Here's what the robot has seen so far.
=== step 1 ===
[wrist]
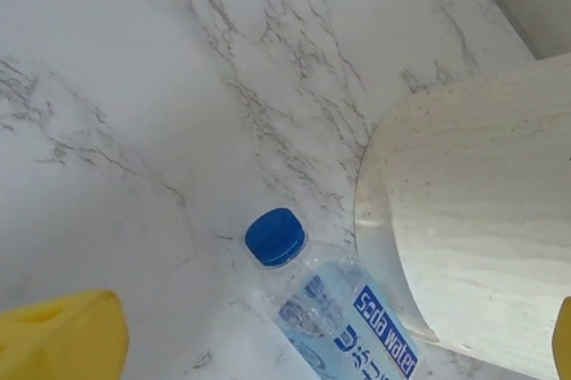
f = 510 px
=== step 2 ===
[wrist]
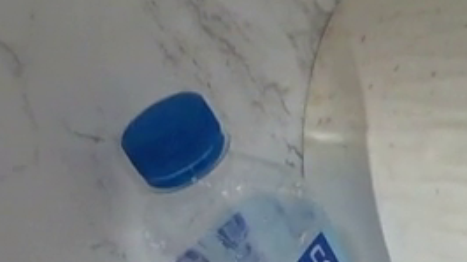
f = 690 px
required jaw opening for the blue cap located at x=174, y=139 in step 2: 1.3 in
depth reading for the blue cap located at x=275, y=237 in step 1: 11.2 in
